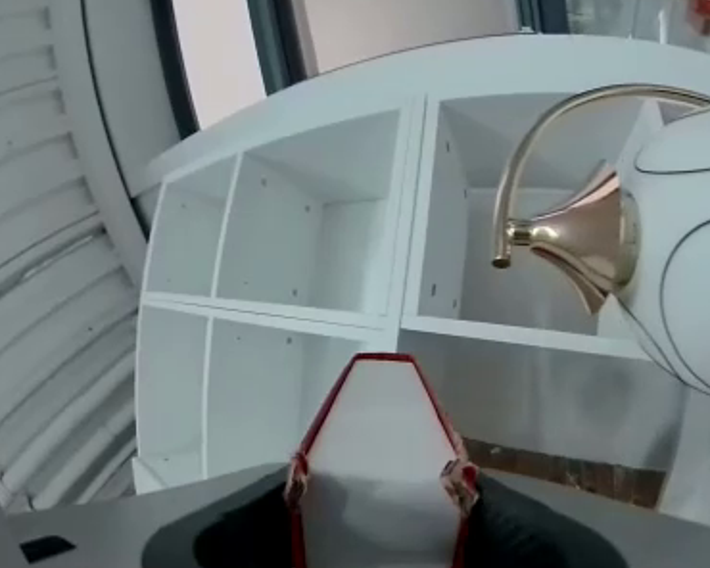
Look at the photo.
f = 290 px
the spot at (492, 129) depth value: 36 cm
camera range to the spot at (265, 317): 41 cm
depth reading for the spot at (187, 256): 74 cm
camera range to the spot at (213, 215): 81 cm
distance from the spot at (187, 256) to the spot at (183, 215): 11 cm
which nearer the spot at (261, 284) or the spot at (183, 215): the spot at (261, 284)
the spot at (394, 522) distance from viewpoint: 8 cm
